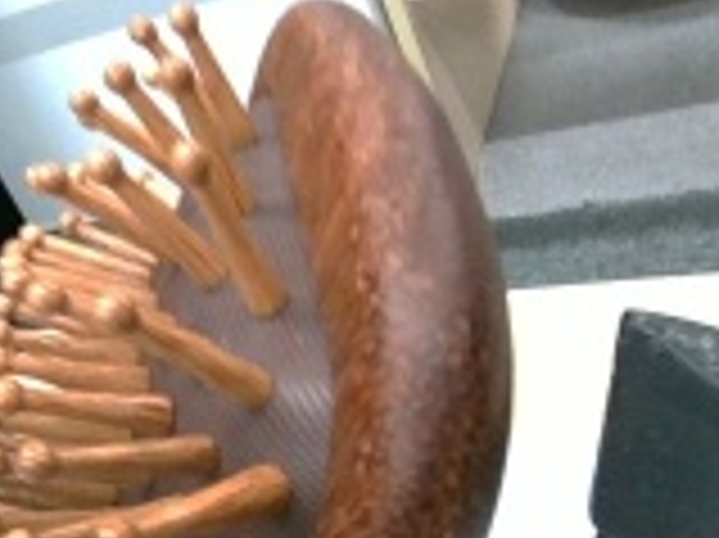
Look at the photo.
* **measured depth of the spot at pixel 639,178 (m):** 1.4
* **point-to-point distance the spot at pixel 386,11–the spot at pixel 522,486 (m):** 1.1
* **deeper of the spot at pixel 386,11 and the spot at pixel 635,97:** spot at pixel 635,97
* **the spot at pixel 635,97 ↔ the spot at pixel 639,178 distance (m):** 0.2
